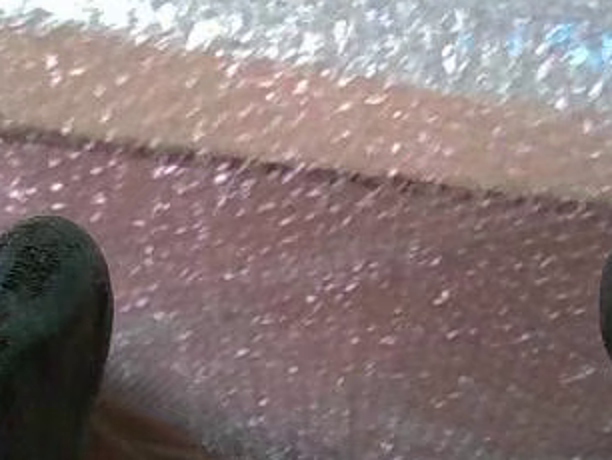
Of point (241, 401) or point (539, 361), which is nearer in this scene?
point (539, 361)

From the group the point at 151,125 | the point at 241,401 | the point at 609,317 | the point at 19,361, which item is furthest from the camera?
the point at 241,401

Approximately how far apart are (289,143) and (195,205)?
2.99 inches

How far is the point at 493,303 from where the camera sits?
1.171 feet

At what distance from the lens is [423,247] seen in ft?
1.124

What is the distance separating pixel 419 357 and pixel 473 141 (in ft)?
0.501

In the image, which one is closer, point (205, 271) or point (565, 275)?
point (565, 275)

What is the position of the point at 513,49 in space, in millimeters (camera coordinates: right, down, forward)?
(67, -59, 263)

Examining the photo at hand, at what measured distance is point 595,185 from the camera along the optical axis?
28.0 cm

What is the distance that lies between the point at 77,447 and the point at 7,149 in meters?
0.292

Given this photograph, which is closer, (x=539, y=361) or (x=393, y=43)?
(x=393, y=43)

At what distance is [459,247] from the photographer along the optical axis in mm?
337

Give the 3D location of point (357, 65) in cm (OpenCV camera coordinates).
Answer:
(1.7, -5.5, 27.3)

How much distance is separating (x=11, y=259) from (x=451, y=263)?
27.5cm

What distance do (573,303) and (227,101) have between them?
6.78 inches

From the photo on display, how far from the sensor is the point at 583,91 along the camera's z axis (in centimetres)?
26.1

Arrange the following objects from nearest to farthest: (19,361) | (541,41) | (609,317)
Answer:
(19,361) → (609,317) → (541,41)

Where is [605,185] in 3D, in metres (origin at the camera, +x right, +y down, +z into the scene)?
(0.104, -0.015, 0.279)

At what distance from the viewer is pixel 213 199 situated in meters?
0.354

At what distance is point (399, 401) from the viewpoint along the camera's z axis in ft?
1.418

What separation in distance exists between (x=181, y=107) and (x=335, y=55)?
0.208ft

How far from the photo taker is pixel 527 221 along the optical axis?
31.7 centimetres

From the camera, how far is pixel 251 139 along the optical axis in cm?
30.4
